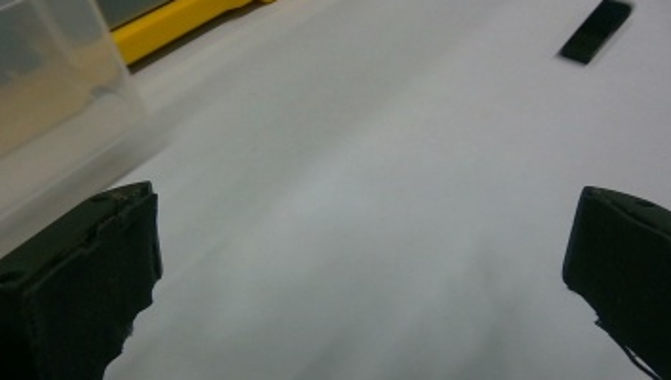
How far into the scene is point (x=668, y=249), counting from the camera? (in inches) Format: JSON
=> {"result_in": 2.7}
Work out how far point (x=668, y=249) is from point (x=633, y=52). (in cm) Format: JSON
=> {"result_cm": 21.9}
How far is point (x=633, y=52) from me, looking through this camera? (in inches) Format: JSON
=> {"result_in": 9.2}
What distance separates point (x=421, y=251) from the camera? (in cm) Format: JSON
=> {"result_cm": 16.0}
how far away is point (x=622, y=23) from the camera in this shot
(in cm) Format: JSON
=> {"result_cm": 24.5}
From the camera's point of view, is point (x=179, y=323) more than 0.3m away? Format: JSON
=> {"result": false}
